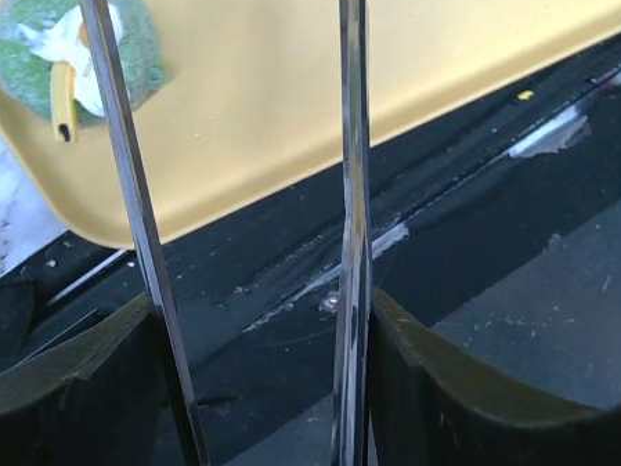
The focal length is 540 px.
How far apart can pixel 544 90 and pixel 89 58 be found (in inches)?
7.59

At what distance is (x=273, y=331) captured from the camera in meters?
0.264

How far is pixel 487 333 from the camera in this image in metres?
0.297

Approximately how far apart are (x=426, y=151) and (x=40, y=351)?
0.197m

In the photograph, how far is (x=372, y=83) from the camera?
0.224 metres

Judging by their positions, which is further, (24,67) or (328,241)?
(328,241)

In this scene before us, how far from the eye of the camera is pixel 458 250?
270mm

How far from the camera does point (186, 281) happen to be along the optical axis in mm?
246

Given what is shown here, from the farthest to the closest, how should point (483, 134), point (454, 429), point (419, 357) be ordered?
point (483, 134) > point (419, 357) > point (454, 429)

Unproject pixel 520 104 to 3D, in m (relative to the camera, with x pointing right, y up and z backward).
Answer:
(0.095, 0.058, -0.247)

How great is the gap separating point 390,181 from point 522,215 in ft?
0.237

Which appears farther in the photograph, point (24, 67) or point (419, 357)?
point (24, 67)

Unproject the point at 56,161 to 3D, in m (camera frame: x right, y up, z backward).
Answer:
(-0.099, 0.028, -0.207)

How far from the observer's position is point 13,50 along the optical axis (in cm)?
16.3

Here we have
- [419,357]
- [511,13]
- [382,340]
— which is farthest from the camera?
[511,13]

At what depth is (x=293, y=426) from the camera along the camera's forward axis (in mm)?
293

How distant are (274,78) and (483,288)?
153mm

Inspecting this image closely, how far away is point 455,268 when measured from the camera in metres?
0.274

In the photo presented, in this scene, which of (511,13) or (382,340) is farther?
(511,13)

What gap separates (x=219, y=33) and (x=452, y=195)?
129mm

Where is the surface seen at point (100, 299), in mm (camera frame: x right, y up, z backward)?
(-95, -30, -242)

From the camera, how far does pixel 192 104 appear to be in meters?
0.211
